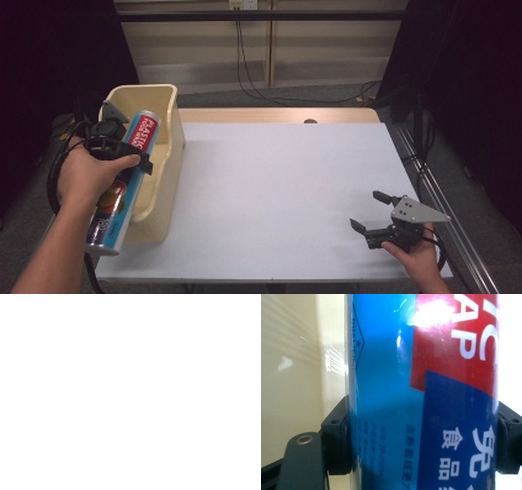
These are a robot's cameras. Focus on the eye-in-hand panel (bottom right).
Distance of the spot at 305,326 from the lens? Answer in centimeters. Roughly 23.4cm.
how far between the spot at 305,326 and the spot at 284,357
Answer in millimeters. Roughly 61mm.
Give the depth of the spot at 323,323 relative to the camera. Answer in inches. Roughly 10.5in.
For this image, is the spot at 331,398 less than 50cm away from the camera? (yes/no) Yes.
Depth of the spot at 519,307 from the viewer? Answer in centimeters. Roughly 28.4cm.
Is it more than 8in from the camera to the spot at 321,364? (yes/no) Yes.
